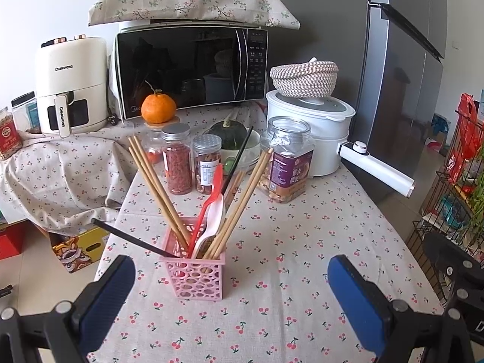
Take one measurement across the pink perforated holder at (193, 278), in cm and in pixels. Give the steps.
Real size ~ 7.3 cm
Opposite edges: (160, 261), (223, 267)
Size in pixels = sqrt((223 - 160)**2 + (267 - 261)**2) = 63 px
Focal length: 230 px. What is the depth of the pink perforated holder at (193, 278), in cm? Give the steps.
Distance from the camera = focal length * real size / size in pixels = 230 * 7.3 / 63 = 26.7 cm
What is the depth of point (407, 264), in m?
0.330
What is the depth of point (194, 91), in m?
0.613
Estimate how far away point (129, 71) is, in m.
0.490
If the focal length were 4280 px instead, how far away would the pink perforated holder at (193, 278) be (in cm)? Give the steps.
Distance from the camera = focal length * real size / size in pixels = 4280 * 7.3 / 63 = 495.9 cm
